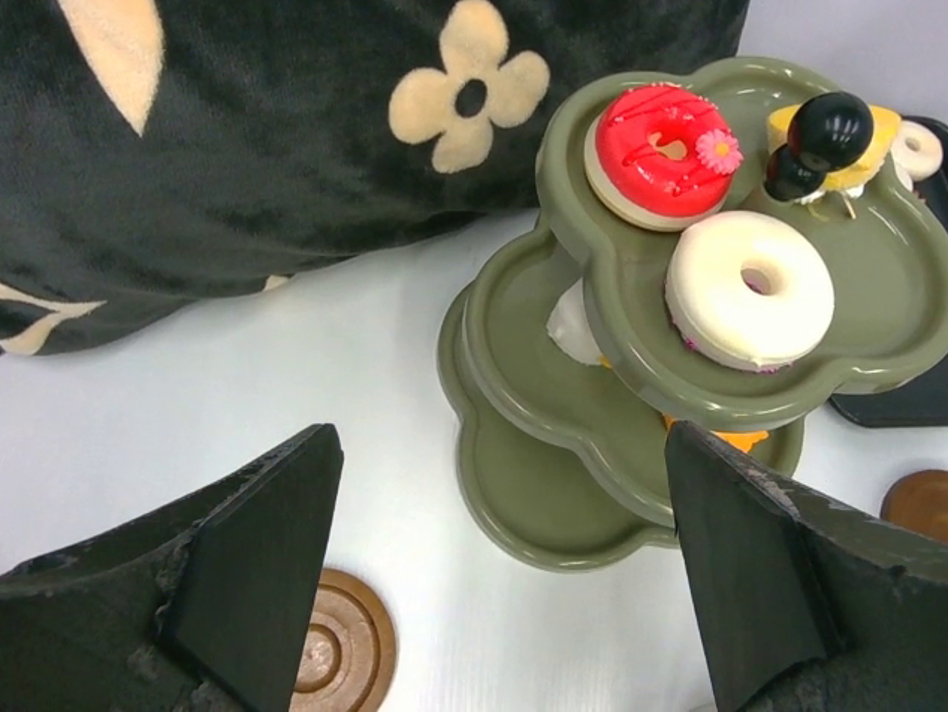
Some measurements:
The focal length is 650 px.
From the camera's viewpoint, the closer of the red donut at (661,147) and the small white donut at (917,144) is the red donut.
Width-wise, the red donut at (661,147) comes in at 2.5 inches.
